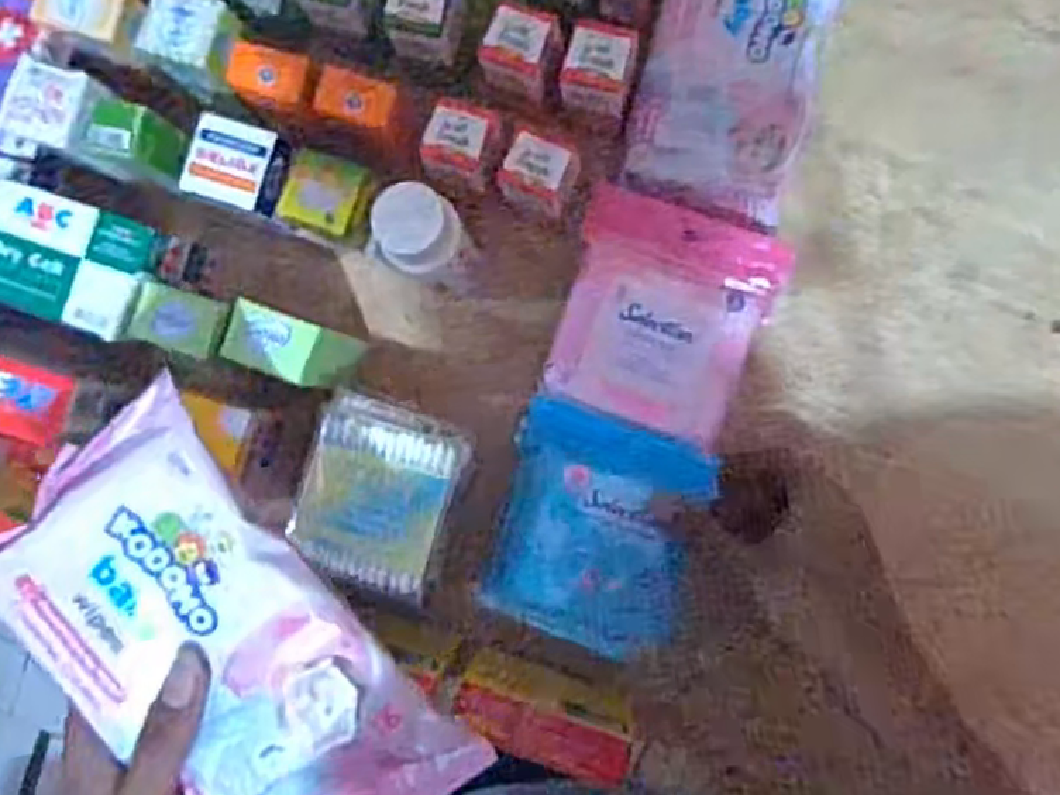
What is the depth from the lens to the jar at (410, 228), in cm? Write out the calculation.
Opposite edges: (369, 230), (463, 230)
Actual size across the view ~ 4.4 cm
Apparent size = 463 - 369 = 94 px
Focal length ~ 1040 px
Distance from the camera = focal length * actual size / apparent size = 1040 * 4.4 / 94 = 48.7 cm
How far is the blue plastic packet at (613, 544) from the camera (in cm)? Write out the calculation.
Opposite edges: (631, 423), (562, 640)
Actual size across the view ~ 11.7 cm
Apparent size = sqrt((631 - 562)**2 + (640 - 423)**2) = 228 px
Distance from the camera = focal length * actual size / apparent size = 1040 * 11.7 / 228 = 53.4 cm
